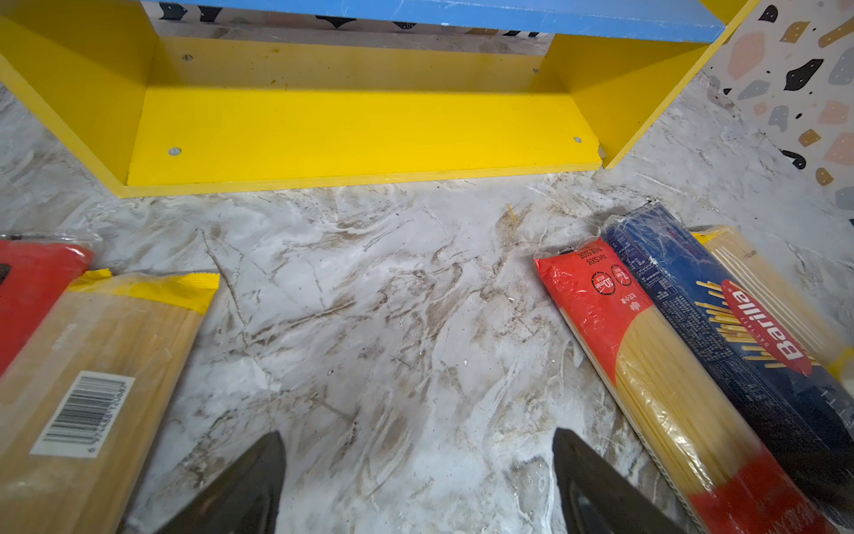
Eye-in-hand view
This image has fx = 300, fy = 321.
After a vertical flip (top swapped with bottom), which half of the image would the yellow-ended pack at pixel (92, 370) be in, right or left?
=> left
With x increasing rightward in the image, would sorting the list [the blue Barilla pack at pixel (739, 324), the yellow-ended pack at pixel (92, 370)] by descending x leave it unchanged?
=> yes
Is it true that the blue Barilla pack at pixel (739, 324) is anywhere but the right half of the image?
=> no
